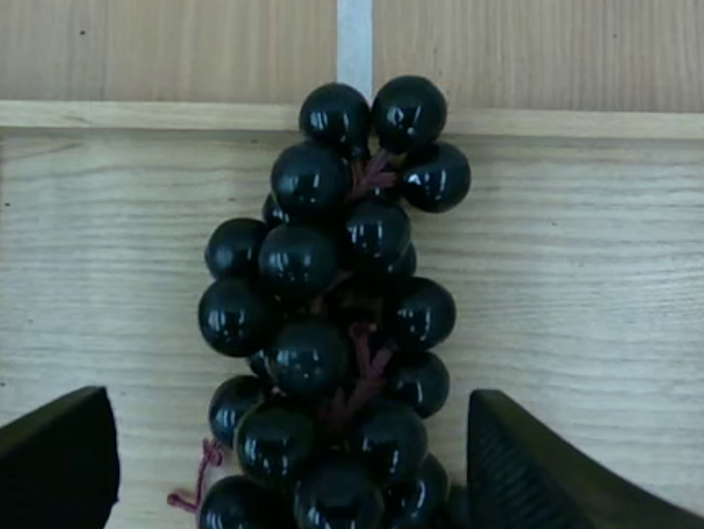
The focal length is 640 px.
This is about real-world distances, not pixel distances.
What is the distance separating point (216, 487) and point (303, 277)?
64 millimetres

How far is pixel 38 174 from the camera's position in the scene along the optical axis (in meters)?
0.209

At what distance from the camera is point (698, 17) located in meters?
0.212

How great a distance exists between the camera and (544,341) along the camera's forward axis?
203mm

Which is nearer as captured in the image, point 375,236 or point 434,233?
point 375,236

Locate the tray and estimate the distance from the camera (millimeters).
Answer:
(621, 272), 203 millimeters

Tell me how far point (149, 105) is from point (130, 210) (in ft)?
0.117

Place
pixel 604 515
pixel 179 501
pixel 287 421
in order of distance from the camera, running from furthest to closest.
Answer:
pixel 179 501 → pixel 287 421 → pixel 604 515

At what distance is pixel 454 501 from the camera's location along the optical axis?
182 mm

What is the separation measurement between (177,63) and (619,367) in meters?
0.178

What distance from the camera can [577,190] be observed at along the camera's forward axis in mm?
203

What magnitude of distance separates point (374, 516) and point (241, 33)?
16.0cm

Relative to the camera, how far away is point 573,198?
0.667 feet

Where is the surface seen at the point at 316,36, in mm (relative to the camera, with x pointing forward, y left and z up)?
(216, 12, 78)

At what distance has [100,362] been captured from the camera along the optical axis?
0.207 meters

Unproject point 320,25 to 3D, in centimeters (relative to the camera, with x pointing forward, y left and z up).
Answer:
(21.6, 1.1, 8.2)

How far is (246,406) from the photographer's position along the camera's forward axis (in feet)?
0.567

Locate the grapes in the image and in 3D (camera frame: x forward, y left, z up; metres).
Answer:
(334, 356), at (0.156, 0.004, -0.022)

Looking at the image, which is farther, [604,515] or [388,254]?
[388,254]
